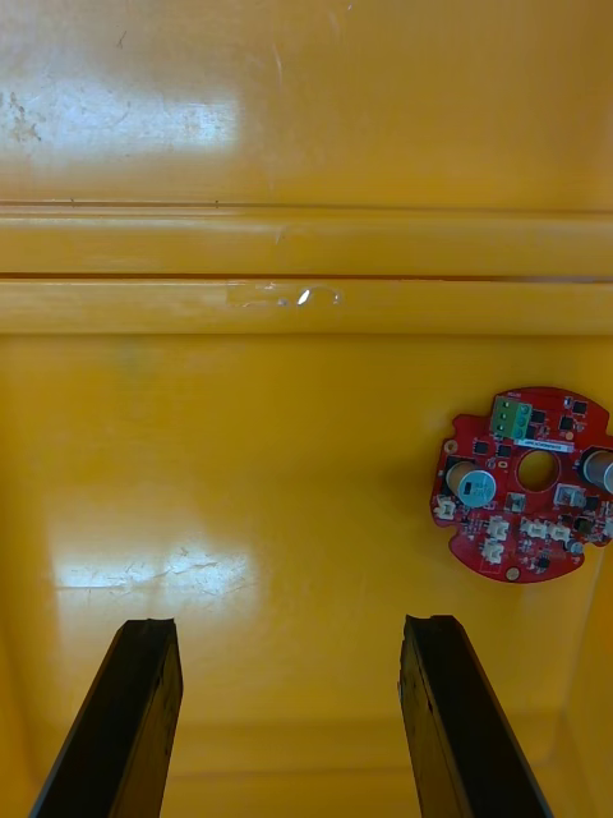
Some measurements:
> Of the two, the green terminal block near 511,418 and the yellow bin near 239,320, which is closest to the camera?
the yellow bin
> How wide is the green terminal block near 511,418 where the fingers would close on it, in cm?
1.6 cm
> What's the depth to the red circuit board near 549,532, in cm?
22.6 cm
